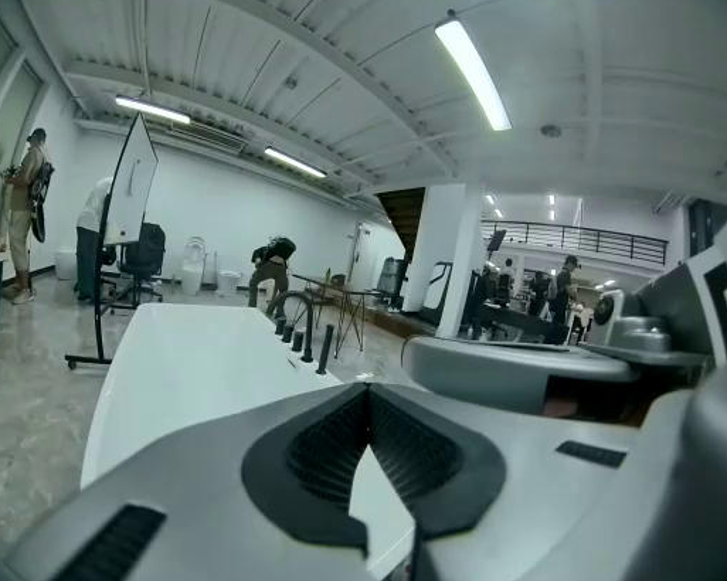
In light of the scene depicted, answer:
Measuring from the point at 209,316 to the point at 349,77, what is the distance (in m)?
2.365

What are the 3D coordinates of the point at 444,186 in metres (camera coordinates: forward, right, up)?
(3.576, 1.504, 1.925)

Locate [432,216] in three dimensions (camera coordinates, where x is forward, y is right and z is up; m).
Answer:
(3.635, 1.258, 1.340)

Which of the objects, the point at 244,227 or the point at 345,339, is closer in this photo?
the point at 345,339

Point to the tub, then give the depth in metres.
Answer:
[180,354], 0.698 metres

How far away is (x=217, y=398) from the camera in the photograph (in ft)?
1.933

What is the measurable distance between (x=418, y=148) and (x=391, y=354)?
3071mm

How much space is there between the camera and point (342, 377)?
199.6 cm

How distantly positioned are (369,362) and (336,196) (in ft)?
13.761

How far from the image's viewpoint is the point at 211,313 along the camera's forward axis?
1171 millimetres

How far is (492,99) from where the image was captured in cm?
125.6

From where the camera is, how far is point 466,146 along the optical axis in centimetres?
247.1

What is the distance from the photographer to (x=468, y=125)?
2056 millimetres

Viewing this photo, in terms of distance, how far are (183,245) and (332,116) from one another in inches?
142.96

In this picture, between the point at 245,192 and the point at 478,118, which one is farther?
the point at 245,192

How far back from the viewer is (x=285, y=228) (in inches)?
188.83

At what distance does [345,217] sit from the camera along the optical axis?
578.3cm

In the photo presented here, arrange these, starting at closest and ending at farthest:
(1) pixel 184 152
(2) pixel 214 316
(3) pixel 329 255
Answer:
(2) pixel 214 316 → (1) pixel 184 152 → (3) pixel 329 255
